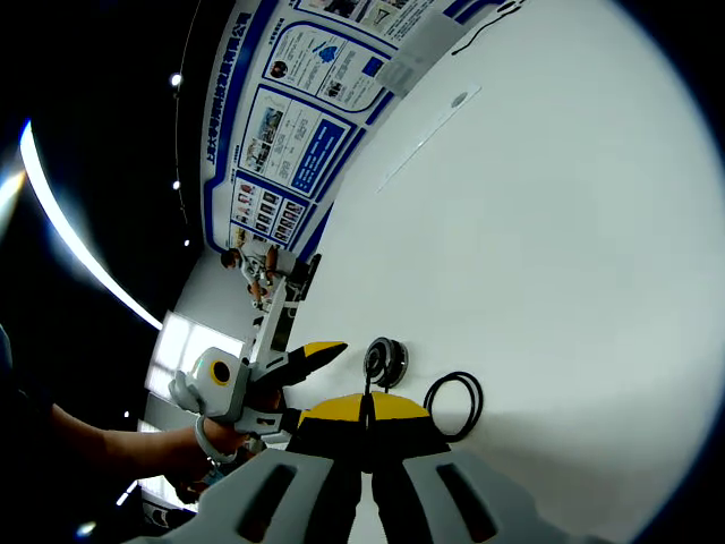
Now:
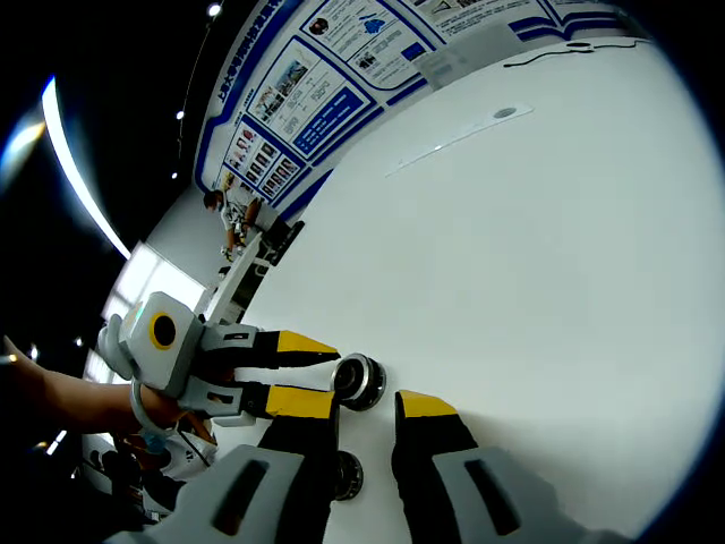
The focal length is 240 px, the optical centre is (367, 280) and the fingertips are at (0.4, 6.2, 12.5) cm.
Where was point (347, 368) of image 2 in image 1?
[373, 352]
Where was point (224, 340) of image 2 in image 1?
[267, 368]
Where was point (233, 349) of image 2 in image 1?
[274, 371]
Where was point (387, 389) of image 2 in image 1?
[411, 365]
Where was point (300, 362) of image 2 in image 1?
[323, 361]
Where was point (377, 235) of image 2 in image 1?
[382, 240]
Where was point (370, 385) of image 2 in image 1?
[393, 361]
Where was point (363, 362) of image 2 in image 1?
[385, 343]
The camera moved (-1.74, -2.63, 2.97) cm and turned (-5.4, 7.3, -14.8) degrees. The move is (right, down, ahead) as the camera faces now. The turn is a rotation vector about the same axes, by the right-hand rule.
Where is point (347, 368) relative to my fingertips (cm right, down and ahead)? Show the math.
Match in image 1: (373, 352)
Lens distortion: small
Corrected for the turn = (373, 352) rotated by (5.4, -7.3, 14.8) degrees = (327, 324)
Parallax in y = 324 − 368 = -44 px
Pixels from centre = 324 − 280 = 44 px
Depth = (focal length × move down − pixels from centre × move ahead) ÷ parallax = (240 × (-2.63) − 44 × 2.97) ÷ (-44) = (-631.2 − 130.68) ÷ (-44) = -761.88 ÷ (-44) = 17.3 cm
Right of the camera ≈ -1.5 cm
Down from the camera ≈ 6.7 cm
From the fingertips = (right, down, depth) − fingertips = (-1.5, 6.7, 17.3) − (0.4, 6.2, 12.5) = (-1.9, 0.5, 4.8) cm
Is that point where the fingertips would close? no
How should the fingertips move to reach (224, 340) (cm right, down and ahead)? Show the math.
Match in image 1: (267, 368)
Lens distortion: too large to triangulate
Depth ≈ 16.8 cm
Right of the camera ≈ -11.7 cm
Down from the camera ≈ 5.0 cm
From the fingertips = (right, down, depth) − fingertips = (-11.7, 5.0, 16.8) − (0.4, 6.2, 12.5) = (-12.1, -1.2, 4.3) cm
Is that point where the fingertips would close? no
